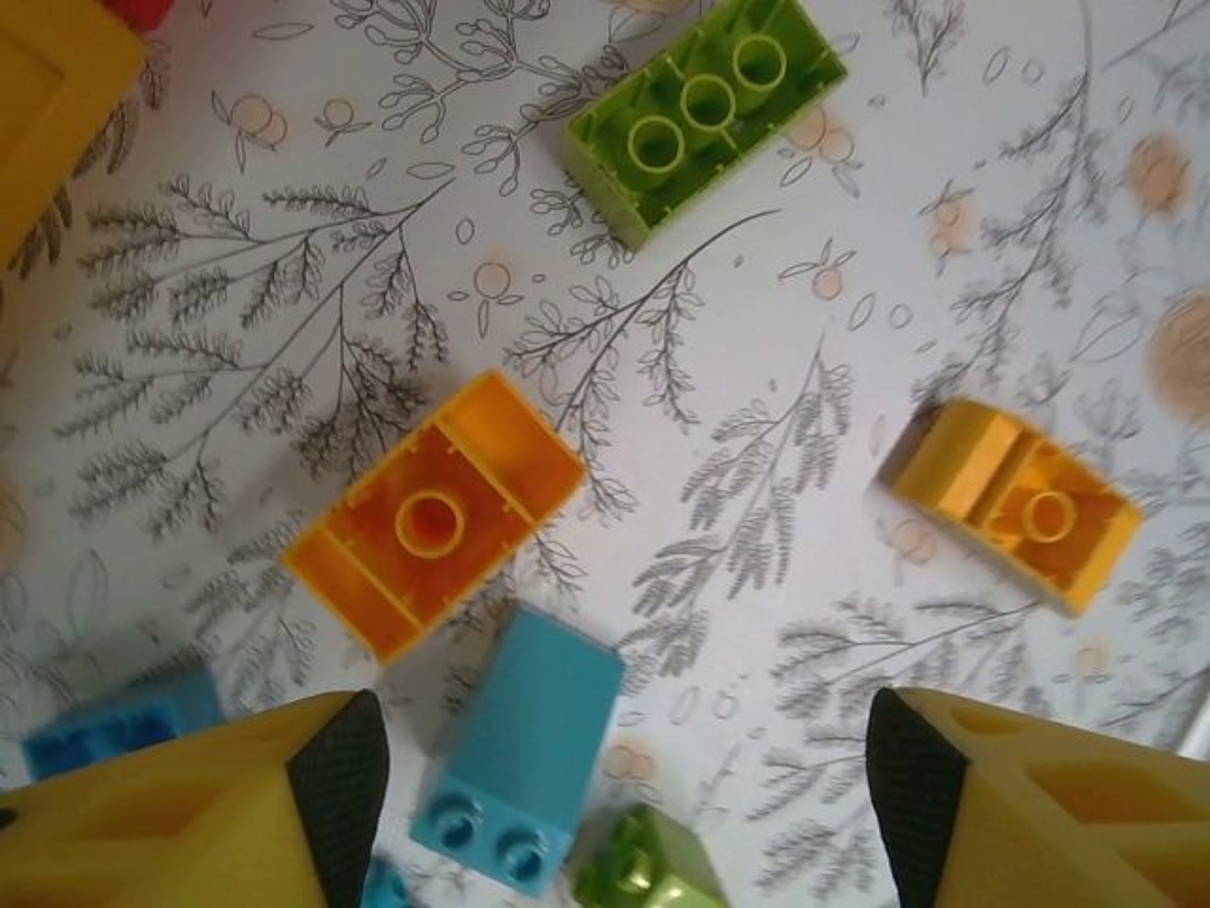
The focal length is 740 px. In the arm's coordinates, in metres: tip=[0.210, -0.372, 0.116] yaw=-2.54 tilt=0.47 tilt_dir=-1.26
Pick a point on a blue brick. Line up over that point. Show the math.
Blue brick: at (501, 812)
Going straight down, the gripper lands at: (568, 588)
Error right in the image ≈ -0.018 m
Error up in the image ≈ -0.040 m
Image right, in the arm's axes = (cos(yaw), sin(yaw)) = (cos(-2.54), sin(-2.54)) = (-0.824, -0.566)
Image up, in the arm's axes = (-sin(yaw), cos(yaw)) = (0.566, -0.824)
Move = error right × image right + error up × image up = -0.018 × (-0.824, -0.566) + (-0.040) × (0.566, -0.824) = (-0.008, 0.043) m
Target = tip + move = (0.210, -0.372) + (-0.008, 0.043) = (0.202, -0.329) m
Distance to move = √((-0.008)² + 0.043²) = 0.044 m
Lined up already (within 0.02 m)? 0.044 ≥ 0.02, so no
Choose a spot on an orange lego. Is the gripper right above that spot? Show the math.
Orange lego: at (435, 519)
Going straight down, the gripper lands at: (568, 588)
Error right in the image ≈ -0.030 m
Error up in the image ≈ 0.022 m
Image right, in the arm's axes = (cos(yaw), sin(yaw)) = (cos(-2.54), sin(-2.54)) = (-0.824, -0.566)
Image up, in the arm's axes = (-sin(yaw), cos(yaw)) = (0.566, -0.824)
Move = error right × image right + error up × image up = -0.030 × (-0.824, -0.566) + 0.022 × (0.566, -0.824) = (0.037, -0.001) m
Target = tip + move = (0.210, -0.372) + (0.037, -0.001) = (0.247, -0.373) m
Distance to move = √(0.037² + (-0.001)²) = 0.037 m
Lined up (within 0.02 m)? 0.037 ≥ 0.02, so no
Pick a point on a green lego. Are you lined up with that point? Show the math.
Green lego: at (753, 65)
Going straight down, the gripper lands at: (568, 588)
Error right in the image ≈ 0.046 m
Error up in the image ≈ 0.129 m
Image right, in the arm's axes = (cos(yaw), sin(yaw)) = (cos(-2.54), sin(-2.54)) = (-0.824, -0.566)
Image up, in the arm's axes = (-sin(yaw), cos(yaw)) = (0.566, -0.824)
Move = error right × image right + error up × image up = 0.046 × (-0.824, -0.566) + 0.129 × (0.566, -0.824) = (0.035, -0.132) m
Target = tip + move = (0.210, -0.372) + (0.035, -0.132) = (0.245, -0.504) m
Distance to move = √(0.035² + (-0.132)²) = 0.137 m
Lined up (within 0.02 m)? 0.137 ≥ 0.02, so no
